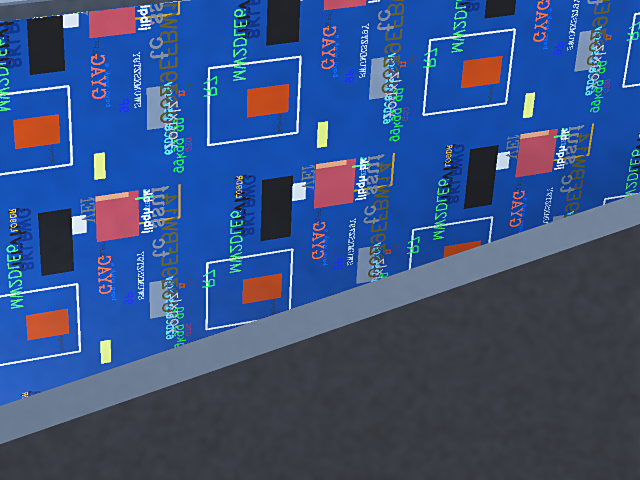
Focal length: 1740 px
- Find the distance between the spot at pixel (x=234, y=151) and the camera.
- 90.2 cm
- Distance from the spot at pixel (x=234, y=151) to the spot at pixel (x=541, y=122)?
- 17.6 cm
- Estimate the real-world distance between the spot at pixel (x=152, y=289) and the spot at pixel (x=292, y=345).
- 25.0 cm
